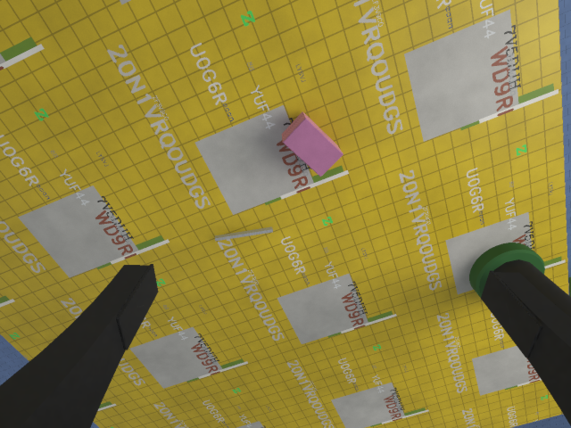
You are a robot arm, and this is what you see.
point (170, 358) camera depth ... 52.2 cm.
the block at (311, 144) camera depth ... 34.7 cm.
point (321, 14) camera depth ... 32.9 cm.
